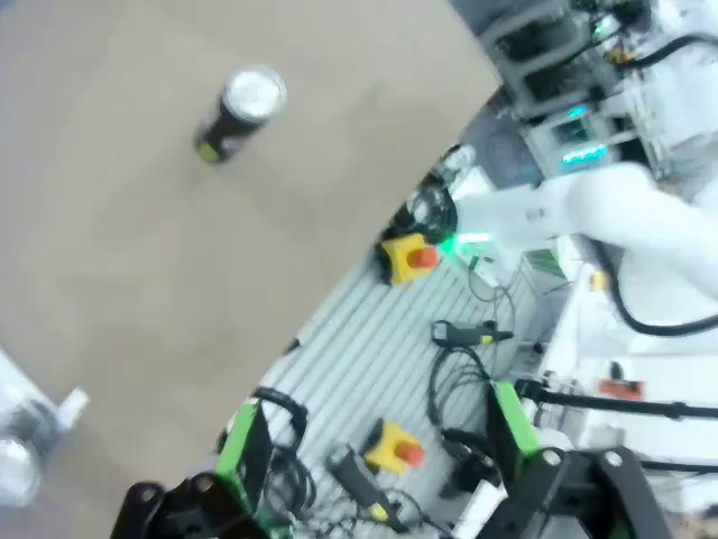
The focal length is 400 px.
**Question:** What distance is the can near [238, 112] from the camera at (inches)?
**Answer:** 12.8 inches

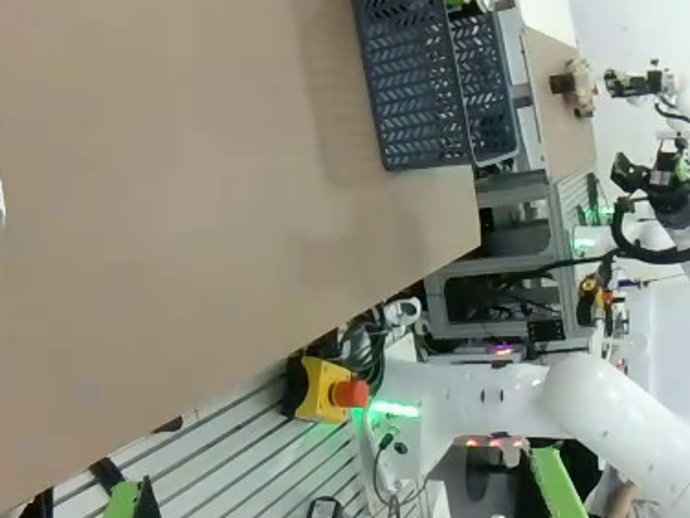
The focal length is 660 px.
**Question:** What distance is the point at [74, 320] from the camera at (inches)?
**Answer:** 17.1 inches

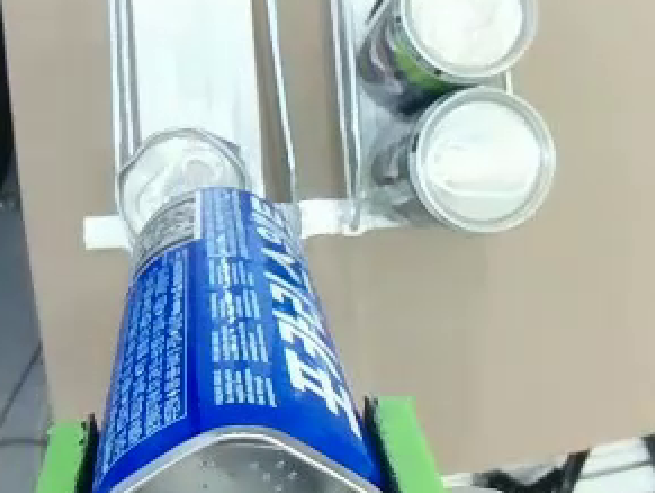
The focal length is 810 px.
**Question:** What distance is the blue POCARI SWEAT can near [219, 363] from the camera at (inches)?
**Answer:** 5.3 inches

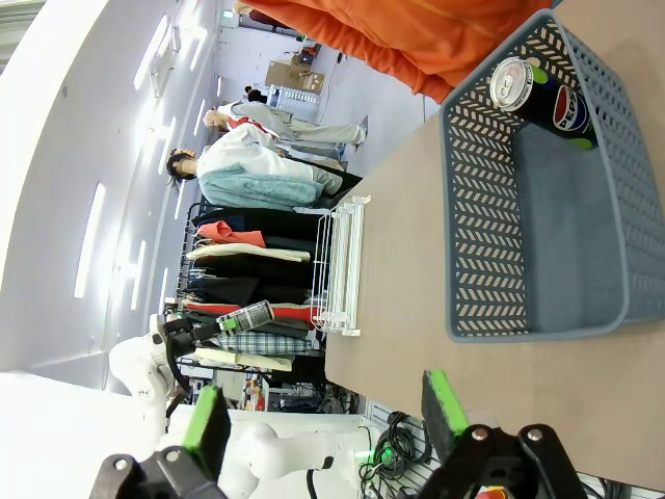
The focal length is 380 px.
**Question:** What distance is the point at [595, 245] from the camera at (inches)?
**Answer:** 14.5 inches

